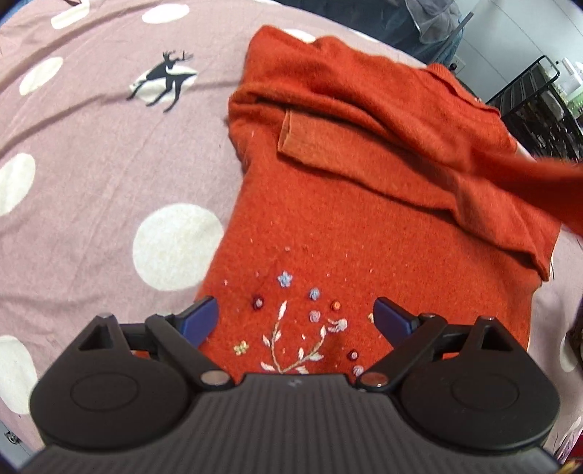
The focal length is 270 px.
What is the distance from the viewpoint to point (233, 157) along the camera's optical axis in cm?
22.4

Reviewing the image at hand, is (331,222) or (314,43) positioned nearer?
(331,222)

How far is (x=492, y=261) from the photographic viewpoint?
0.258 m

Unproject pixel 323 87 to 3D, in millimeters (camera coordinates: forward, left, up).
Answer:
(230, -27, 144)

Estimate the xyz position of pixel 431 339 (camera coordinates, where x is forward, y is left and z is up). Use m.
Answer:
(0.076, -0.045, -0.034)

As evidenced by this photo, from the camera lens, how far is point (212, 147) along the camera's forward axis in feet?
0.725

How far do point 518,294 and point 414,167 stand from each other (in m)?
0.210

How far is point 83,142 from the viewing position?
18.0 centimetres

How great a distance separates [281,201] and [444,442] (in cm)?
18.3

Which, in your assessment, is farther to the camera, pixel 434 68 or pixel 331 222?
pixel 434 68

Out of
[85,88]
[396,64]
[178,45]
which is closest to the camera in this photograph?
[85,88]

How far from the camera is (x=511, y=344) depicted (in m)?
0.066

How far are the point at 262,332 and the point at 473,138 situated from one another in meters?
0.356

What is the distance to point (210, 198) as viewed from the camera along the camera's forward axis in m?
0.207

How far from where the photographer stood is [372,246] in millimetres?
229

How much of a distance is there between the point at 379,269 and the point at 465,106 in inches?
11.40

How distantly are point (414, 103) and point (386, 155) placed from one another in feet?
0.382

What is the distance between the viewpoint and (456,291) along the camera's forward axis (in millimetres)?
237

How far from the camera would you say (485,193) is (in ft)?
0.881

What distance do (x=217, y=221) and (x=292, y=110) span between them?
0.119 metres

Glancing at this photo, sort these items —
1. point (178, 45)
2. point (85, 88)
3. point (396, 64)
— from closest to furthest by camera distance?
point (85, 88)
point (178, 45)
point (396, 64)

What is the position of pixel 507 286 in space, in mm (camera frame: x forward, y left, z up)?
(248, -258, -59)

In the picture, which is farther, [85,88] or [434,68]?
[434,68]
